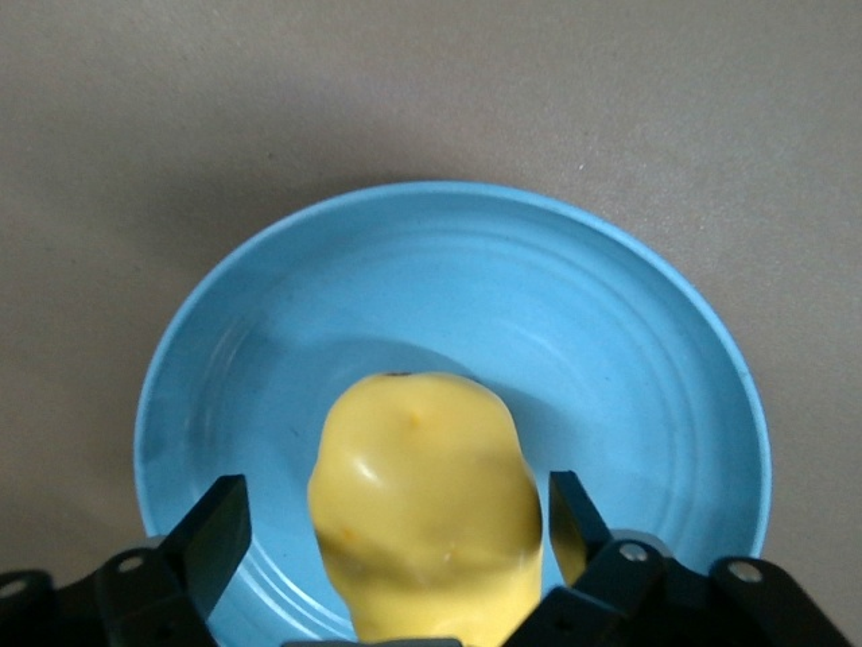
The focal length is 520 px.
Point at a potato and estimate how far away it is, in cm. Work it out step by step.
Location: (424, 519)
Edges: (309, 509), (540, 509)
Size in pixels = 540 - 309 = 231 px
Real size ≈ 6.3 cm
Depth = focal length × real size / size in pixels = 520 × 6.3 / 231 = 14.2 cm
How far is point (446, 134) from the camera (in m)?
0.15
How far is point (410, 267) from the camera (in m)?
0.15
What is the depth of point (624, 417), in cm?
16.0
